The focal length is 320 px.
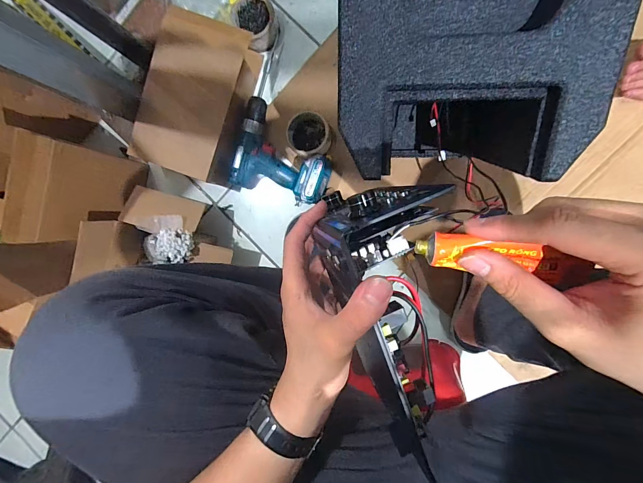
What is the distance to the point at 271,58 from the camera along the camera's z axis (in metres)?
0.68

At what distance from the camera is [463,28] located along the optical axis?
11.35 inches

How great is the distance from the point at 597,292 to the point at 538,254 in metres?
0.03

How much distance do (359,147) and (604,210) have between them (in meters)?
0.21

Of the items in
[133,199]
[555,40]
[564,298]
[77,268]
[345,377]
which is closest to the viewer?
[564,298]

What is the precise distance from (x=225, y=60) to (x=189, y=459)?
615mm

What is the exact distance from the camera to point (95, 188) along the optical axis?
1.977ft

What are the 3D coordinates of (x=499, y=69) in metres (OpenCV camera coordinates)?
(0.164, -0.159, 0.296)

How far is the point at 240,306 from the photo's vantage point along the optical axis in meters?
0.34

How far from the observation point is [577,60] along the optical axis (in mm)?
275

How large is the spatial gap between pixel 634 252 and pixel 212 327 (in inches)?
11.30

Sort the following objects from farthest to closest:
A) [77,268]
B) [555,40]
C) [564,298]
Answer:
[77,268], [555,40], [564,298]

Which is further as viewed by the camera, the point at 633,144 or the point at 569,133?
the point at 633,144

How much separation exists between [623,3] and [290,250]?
336 mm

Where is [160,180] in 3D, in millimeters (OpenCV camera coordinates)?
(-368, -140, 729)

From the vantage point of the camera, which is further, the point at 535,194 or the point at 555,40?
the point at 535,194

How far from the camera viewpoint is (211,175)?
0.63m

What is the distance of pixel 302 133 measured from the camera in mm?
676

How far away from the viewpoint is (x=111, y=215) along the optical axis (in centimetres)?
64.3

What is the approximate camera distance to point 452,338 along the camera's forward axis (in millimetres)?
659

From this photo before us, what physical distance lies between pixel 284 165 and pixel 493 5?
0.46 meters

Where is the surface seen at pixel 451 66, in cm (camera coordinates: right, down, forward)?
(12.3, -16.6, 30.2)
